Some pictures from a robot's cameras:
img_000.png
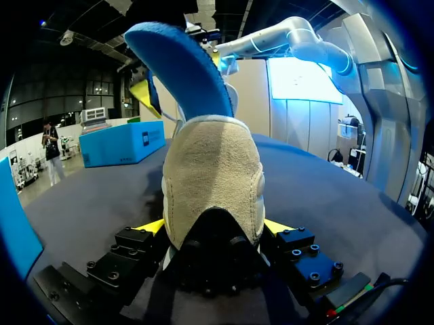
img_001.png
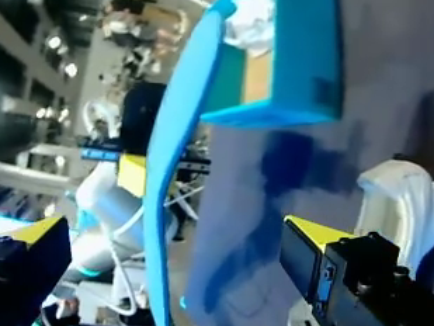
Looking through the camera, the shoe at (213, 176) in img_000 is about 7.4 cm away.
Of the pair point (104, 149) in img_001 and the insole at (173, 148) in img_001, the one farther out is point (104, 149) in img_001.
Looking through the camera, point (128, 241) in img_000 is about 6.2 cm away.
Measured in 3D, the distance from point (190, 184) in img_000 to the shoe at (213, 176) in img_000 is 1.4 cm.
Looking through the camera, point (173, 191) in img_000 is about 7.7 cm away.
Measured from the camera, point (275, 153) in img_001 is 62.6 cm away.
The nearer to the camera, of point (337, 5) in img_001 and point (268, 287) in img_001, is point (337, 5) in img_001.
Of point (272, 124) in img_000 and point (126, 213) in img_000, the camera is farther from point (272, 124) in img_000.
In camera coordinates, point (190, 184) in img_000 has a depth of 7.6 cm.
